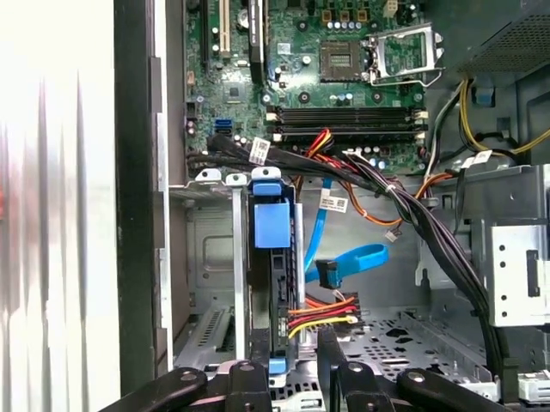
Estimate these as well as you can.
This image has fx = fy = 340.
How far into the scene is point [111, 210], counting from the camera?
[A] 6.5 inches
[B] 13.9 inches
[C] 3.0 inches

B

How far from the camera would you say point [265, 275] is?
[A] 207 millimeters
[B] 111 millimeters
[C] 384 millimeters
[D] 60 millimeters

A

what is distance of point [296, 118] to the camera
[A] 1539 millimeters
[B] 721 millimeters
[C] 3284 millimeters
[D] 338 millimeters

D

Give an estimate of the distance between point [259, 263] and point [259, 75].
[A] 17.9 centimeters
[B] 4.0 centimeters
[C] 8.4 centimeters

A

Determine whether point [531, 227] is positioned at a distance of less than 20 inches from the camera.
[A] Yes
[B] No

A

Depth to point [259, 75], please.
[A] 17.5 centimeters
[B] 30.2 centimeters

B

